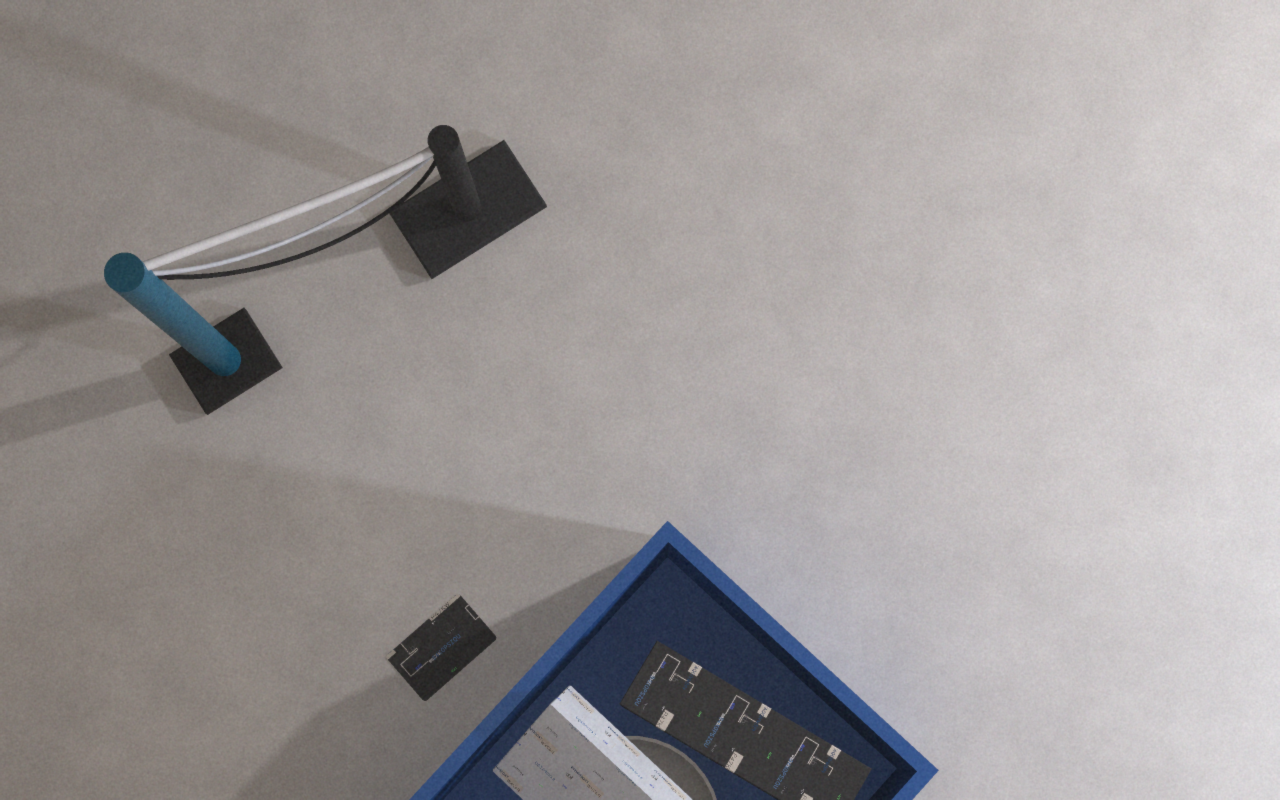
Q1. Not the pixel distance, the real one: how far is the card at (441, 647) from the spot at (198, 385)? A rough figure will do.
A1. 1 foot

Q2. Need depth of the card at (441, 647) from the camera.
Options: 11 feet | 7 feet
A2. 7 feet

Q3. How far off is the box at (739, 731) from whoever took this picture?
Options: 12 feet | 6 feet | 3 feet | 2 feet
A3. 6 feet

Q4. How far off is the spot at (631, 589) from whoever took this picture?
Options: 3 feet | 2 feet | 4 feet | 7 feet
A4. 7 feet

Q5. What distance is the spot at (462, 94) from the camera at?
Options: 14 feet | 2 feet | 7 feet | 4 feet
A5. 7 feet

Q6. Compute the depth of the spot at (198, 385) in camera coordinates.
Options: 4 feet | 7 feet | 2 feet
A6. 7 feet

